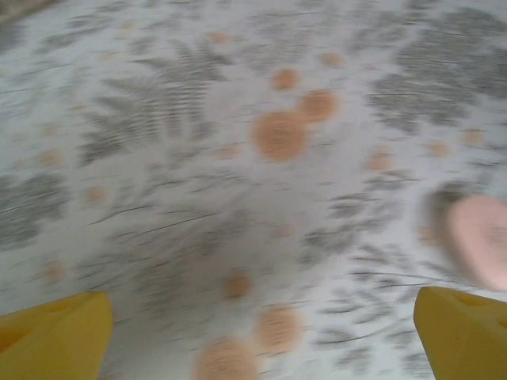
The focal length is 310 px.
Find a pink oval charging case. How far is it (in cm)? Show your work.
Location: (478, 217)
Edges: (476, 195), (476, 276)
Apparent size = 276 - 195 = 81 px
Actual size ≈ 5.0 cm
Depth = focal length * actual size / apparent size = 310 * 5.0 / 81 = 19.1 cm
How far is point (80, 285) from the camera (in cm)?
21.7
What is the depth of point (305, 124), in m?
0.25
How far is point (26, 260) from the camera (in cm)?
22.7
